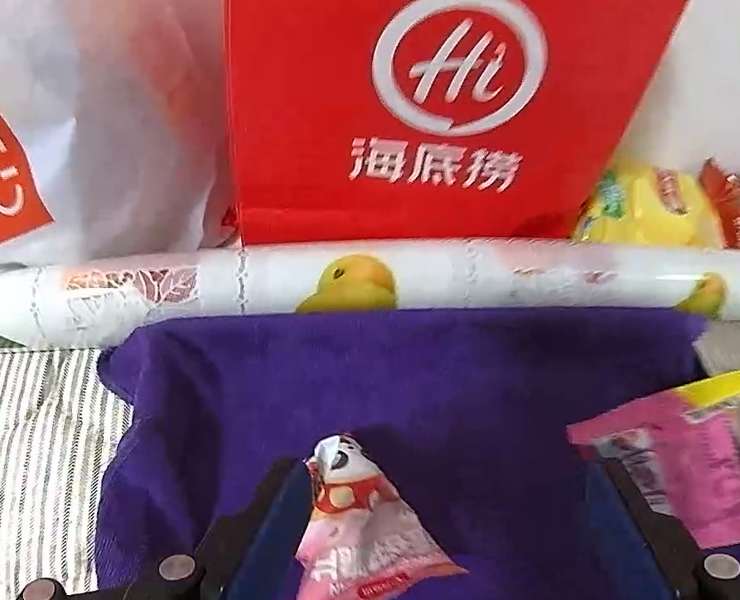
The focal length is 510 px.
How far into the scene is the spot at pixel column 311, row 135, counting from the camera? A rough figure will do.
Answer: The spot at pixel column 311, row 135 sits about 0.26 m away.
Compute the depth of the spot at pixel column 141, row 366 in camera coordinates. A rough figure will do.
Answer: The camera is 0.24 m from the spot at pixel column 141, row 366.
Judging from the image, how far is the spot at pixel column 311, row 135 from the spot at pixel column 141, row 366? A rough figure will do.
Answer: Around 0.15 m, point to point.
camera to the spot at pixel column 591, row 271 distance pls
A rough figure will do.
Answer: It's 0.29 m away.
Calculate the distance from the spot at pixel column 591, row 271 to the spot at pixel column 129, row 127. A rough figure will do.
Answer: About 0.27 m.
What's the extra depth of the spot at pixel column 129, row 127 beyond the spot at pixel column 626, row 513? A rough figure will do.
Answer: Roughly 0.15 m.
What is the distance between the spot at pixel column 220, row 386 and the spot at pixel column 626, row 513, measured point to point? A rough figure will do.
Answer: It comes to 0.22 m.
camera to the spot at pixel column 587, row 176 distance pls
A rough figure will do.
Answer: The depth is 0.29 m.
